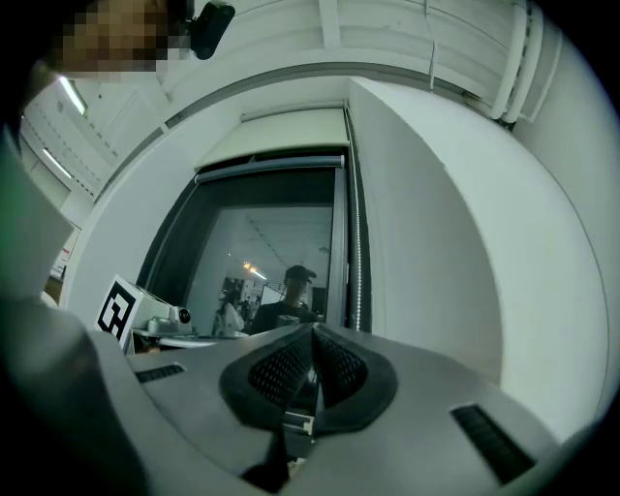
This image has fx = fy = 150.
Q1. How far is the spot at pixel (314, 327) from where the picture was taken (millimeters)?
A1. about 99 mm

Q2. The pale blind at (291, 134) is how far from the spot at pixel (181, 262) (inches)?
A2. about 27.6 in

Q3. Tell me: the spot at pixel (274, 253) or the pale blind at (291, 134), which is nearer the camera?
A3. the spot at pixel (274, 253)

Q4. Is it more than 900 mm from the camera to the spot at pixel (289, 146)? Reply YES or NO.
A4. NO

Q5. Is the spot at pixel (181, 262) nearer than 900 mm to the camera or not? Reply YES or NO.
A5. YES

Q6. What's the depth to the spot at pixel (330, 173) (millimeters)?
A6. about 498 mm

